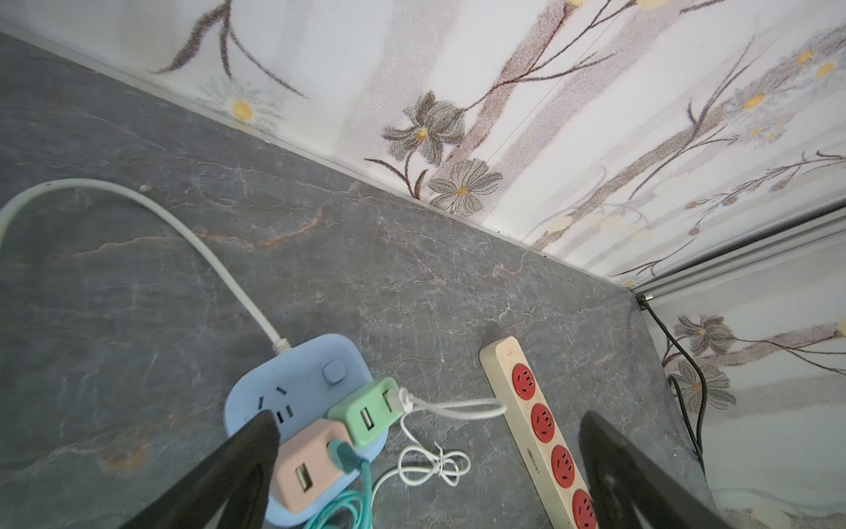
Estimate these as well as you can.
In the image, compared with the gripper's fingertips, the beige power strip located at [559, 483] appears lower.
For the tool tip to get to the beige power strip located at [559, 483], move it 13.5 cm to the right, 24.4 cm down and 11.4 cm forward.
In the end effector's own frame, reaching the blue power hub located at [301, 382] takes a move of 9.3 cm to the left, 8.2 cm down and 9.2 cm forward.
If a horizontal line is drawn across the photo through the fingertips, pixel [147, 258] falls above it.
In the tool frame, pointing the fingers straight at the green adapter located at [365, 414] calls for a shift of 4.0 cm to the left and 7.6 cm down.
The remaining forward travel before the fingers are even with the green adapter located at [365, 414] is 6.3 cm.
